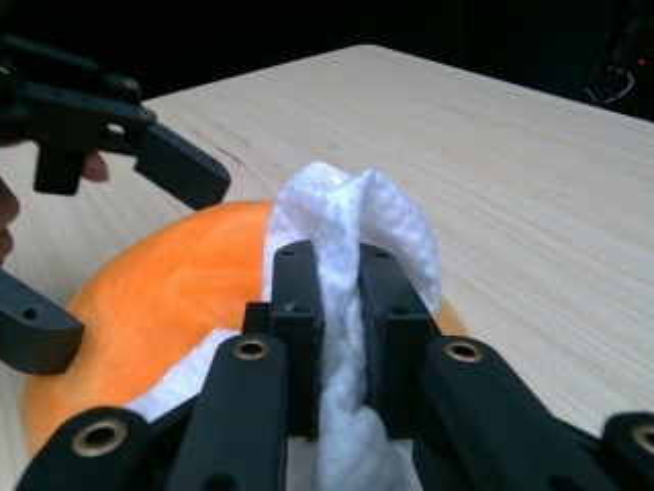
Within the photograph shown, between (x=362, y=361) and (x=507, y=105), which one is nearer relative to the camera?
(x=362, y=361)

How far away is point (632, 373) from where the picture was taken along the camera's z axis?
217 mm

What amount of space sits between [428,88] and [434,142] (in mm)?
136

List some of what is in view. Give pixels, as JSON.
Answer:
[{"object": "white wipe", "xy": [364, 219]}]

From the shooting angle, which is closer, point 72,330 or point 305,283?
point 305,283

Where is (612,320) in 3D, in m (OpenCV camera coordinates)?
(0.147, 0.039, 0.243)

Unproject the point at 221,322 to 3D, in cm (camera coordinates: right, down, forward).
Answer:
(-2.8, 2.0, 11.6)

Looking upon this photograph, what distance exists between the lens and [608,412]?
0.659ft

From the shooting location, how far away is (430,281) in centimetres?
12.4

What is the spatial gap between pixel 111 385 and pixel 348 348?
0.062 metres

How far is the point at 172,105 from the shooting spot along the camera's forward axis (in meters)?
0.479

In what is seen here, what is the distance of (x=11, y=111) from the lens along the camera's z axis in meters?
0.145

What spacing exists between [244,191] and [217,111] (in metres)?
0.167

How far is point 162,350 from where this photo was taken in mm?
109

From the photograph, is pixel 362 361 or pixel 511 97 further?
pixel 511 97

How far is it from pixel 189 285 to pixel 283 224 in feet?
0.104

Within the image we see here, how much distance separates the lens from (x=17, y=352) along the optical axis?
11.0 cm

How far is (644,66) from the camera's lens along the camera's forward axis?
65.66 inches
